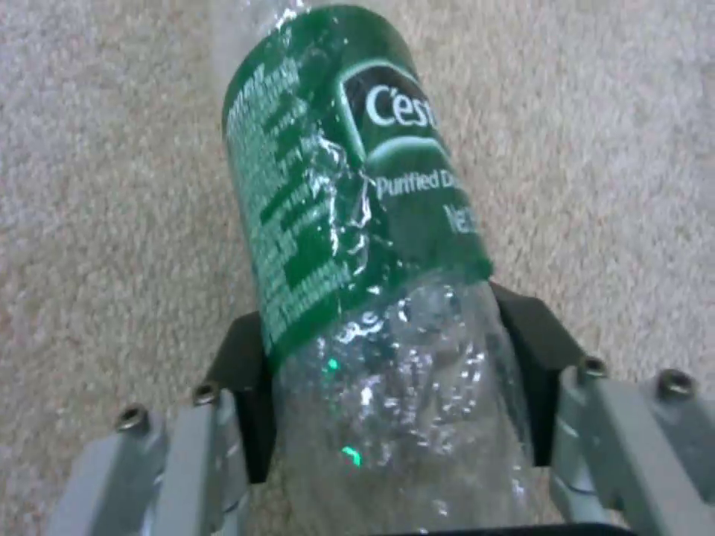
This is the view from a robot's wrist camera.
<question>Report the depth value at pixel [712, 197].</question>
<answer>170 mm</answer>
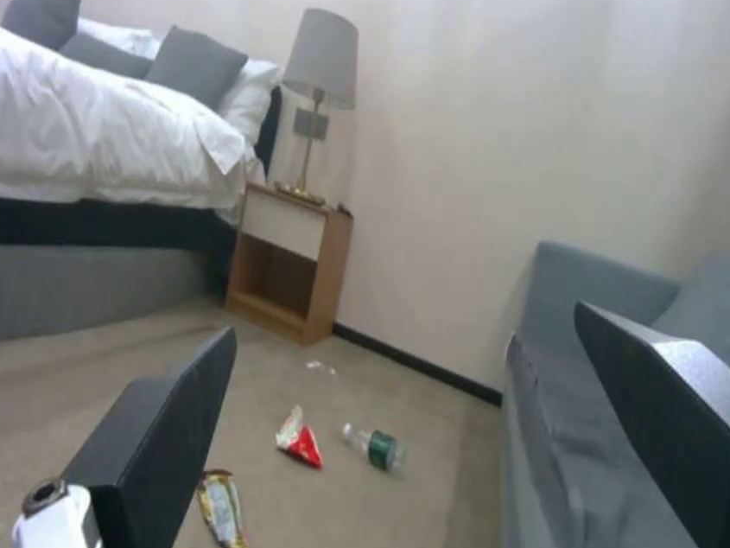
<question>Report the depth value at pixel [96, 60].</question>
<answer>1886 mm</answer>
